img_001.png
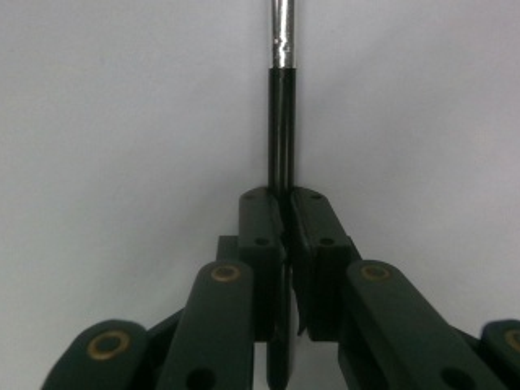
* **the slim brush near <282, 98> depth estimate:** 97 millimeters
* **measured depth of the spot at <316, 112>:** 102 millimeters
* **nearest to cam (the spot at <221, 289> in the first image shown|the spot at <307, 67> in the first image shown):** the spot at <221, 289> in the first image shown
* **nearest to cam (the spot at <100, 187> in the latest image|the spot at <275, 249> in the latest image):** the spot at <275, 249> in the latest image
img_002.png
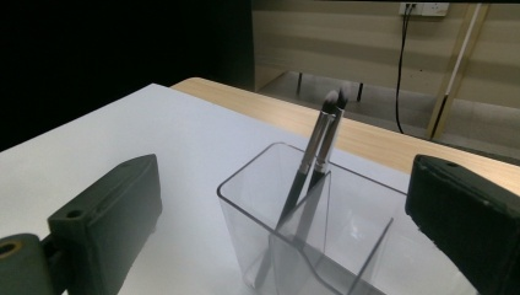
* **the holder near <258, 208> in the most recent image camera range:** 192 millimeters
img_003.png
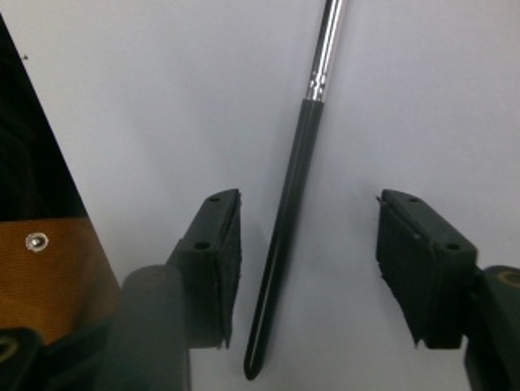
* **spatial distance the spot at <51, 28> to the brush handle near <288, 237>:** 128 millimeters
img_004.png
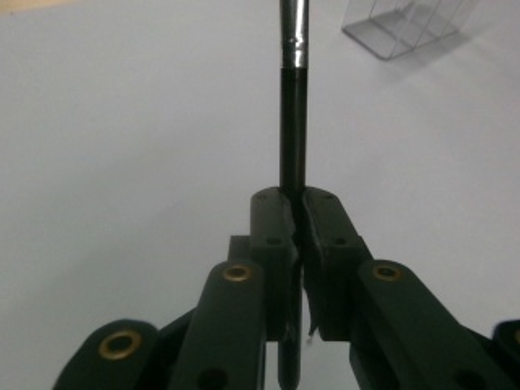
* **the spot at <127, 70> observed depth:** 253 millimeters
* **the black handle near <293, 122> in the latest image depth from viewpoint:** 86 millimeters
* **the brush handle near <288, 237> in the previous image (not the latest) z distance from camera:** 125 millimeters
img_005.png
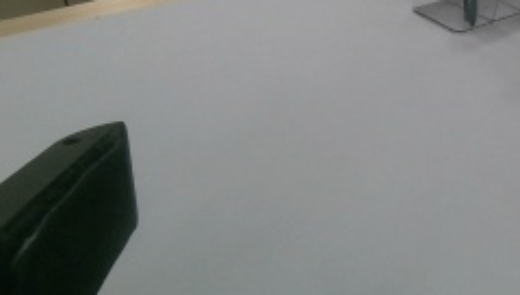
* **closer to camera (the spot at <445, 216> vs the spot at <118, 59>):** the spot at <445, 216>
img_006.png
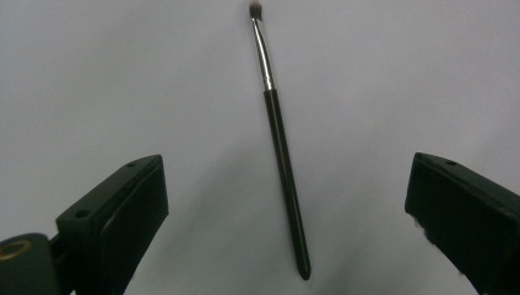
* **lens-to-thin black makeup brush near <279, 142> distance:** 148 millimeters
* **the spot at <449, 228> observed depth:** 77 millimeters
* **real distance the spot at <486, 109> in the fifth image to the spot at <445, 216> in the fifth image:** 100 millimeters
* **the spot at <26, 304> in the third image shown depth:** 192 millimeters
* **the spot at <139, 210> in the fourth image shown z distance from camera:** 189 millimeters
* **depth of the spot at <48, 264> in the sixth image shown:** 50 millimeters
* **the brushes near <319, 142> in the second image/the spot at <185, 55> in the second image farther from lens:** the spot at <185, 55> in the second image
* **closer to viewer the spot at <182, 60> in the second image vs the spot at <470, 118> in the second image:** the spot at <182, 60> in the second image
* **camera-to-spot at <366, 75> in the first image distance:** 101 millimeters
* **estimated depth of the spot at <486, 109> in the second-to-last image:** 285 millimeters
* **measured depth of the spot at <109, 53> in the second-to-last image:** 364 millimeters
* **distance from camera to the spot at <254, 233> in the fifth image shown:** 222 millimeters
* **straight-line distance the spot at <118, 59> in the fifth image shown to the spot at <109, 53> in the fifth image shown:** 14 millimeters
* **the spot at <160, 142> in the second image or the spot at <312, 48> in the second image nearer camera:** the spot at <160, 142> in the second image
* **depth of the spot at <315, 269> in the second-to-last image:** 205 millimeters
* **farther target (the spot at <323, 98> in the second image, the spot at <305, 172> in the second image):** the spot at <323, 98> in the second image
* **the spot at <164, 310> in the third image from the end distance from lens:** 162 millimeters
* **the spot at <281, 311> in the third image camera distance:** 133 millimeters
